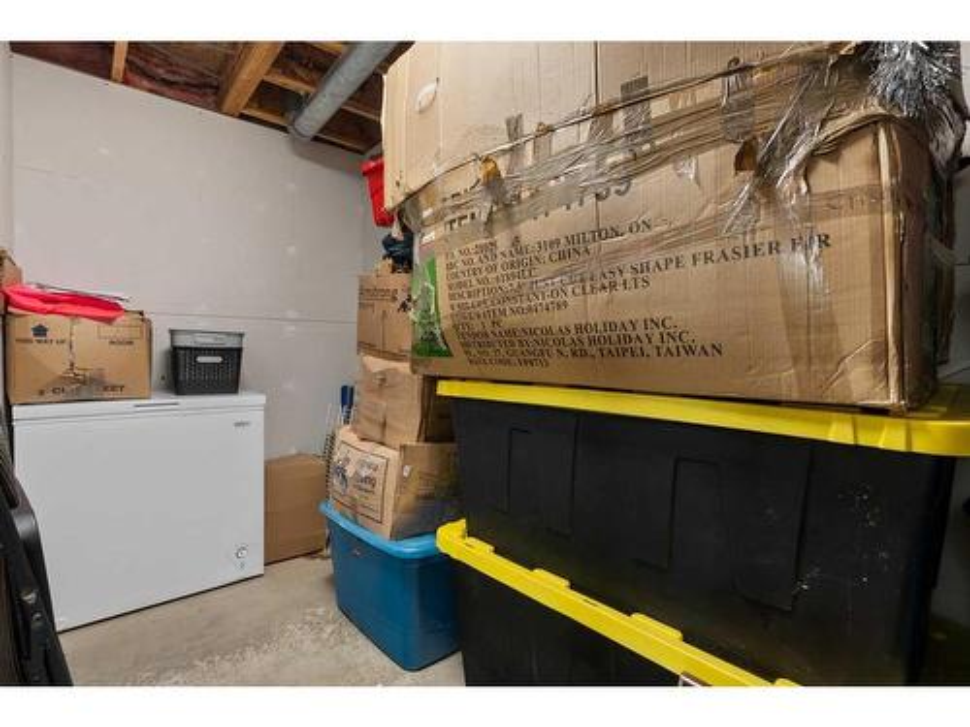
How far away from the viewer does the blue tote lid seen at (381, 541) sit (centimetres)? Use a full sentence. From the lens, the blue tote lid seen at (381, 541) is about 133.0cm away.
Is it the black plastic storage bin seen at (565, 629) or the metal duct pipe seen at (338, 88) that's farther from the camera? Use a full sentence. Between the black plastic storage bin seen at (565, 629) and the metal duct pipe seen at (338, 88), the one lying at greater depth is the metal duct pipe.
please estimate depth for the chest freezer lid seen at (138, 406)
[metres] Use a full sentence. In camera coordinates, the chest freezer lid seen at (138, 406) has a depth of 1.634m.
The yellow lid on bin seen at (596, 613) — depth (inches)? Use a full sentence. In this image, the depth of the yellow lid on bin seen at (596, 613) is roughly 33.9in.
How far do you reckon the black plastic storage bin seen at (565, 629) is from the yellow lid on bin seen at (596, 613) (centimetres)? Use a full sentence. The black plastic storage bin seen at (565, 629) and the yellow lid on bin seen at (596, 613) are 9.5cm apart.
